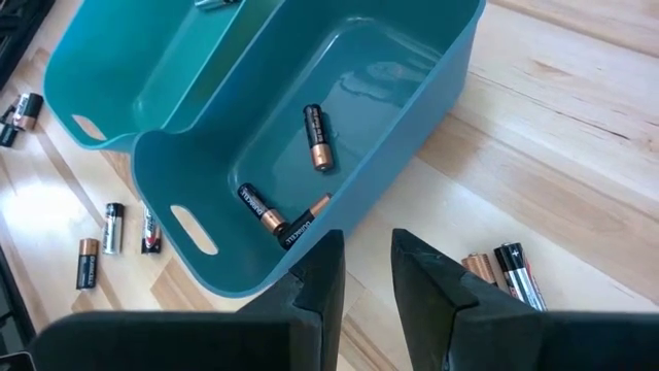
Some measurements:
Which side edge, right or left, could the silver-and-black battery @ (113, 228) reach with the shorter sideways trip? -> left
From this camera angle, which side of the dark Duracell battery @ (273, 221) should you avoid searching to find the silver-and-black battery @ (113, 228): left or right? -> right
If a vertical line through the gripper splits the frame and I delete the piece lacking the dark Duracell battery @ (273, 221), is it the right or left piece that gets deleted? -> right
